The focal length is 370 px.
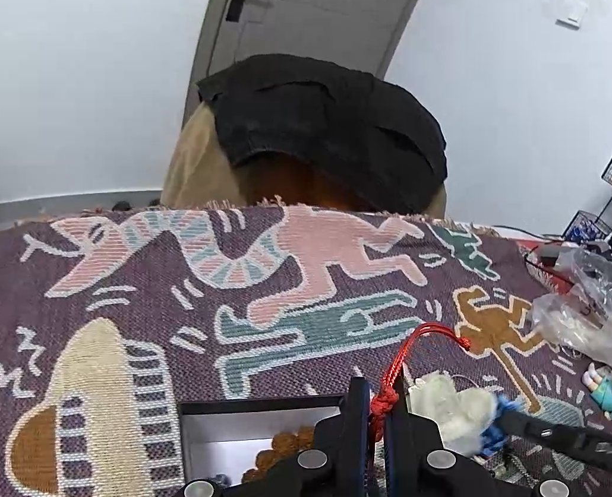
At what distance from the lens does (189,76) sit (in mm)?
1374

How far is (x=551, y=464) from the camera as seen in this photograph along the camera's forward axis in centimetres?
24.7

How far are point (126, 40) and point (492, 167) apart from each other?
1.47 meters

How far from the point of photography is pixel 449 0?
1.22 m

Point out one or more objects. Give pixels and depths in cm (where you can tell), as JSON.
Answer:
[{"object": "open black box", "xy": [251, 414], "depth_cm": 19.9}, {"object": "red knotted cord", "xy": [400, 364]}, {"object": "crumpled clear plastic bag", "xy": [602, 312]}, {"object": "purple patterned cloth", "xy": [132, 294], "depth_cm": 31.4}]

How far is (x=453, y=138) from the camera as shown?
125.9 cm

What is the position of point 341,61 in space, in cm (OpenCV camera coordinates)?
(13.1, -87.7, 154.8)

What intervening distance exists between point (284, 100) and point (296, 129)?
2.19 inches

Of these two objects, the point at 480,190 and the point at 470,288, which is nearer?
the point at 470,288

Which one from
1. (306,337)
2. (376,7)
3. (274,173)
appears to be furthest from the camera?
(376,7)

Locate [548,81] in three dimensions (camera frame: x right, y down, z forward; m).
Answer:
(0.710, -0.552, 0.868)

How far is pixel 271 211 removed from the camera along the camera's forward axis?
42.3 cm

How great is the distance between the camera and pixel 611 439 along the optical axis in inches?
5.16

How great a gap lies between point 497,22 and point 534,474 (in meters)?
1.39

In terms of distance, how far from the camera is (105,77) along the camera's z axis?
1.22 metres

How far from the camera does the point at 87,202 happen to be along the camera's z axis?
1522 millimetres

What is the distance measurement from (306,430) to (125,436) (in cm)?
13.1

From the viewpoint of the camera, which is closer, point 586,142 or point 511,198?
point 586,142
